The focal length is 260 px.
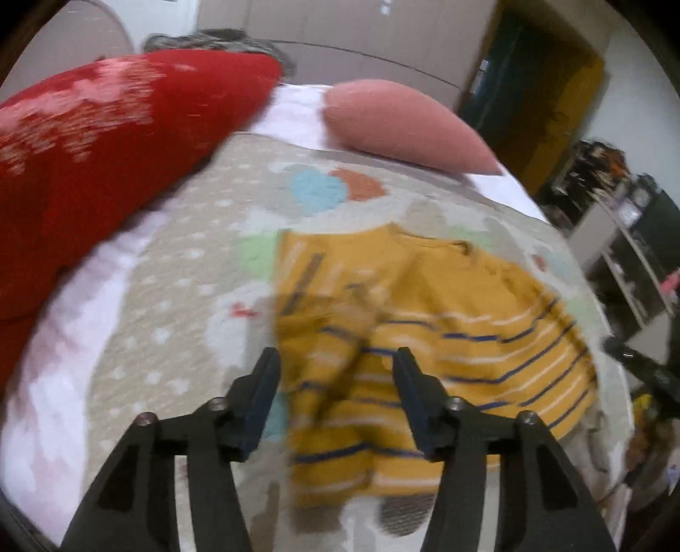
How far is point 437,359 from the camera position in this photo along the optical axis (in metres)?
0.21

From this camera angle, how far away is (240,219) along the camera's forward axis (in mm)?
297

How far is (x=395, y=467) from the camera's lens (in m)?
0.14

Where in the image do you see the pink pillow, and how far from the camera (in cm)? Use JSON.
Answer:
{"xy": [400, 123], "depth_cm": 43.8}

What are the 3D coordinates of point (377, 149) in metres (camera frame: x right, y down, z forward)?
(0.083, -0.277, 0.484)

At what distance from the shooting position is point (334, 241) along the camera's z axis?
27.2cm

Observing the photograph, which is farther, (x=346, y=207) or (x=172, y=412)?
(x=346, y=207)

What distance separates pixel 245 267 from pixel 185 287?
0.218ft

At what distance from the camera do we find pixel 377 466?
144mm

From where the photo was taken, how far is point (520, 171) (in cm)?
213.5

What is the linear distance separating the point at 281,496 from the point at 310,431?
0.06m

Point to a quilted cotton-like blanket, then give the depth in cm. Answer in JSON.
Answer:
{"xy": [179, 306], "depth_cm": 20.8}

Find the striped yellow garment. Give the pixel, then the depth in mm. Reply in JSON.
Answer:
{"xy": [446, 340], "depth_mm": 228}

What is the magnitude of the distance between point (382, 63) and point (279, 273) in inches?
79.90

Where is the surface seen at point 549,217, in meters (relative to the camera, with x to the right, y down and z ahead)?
(1.976, -0.624, 1.780)

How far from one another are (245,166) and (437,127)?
392 millimetres

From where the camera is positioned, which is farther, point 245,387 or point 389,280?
point 389,280

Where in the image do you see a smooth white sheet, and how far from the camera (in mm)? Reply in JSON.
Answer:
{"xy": [298, 115], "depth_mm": 639}

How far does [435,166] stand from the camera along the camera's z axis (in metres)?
0.52

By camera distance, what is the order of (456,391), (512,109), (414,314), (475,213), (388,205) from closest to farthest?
(456,391) < (414,314) < (388,205) < (475,213) < (512,109)

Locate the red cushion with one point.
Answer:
[106,140]

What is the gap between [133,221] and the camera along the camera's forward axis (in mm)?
254
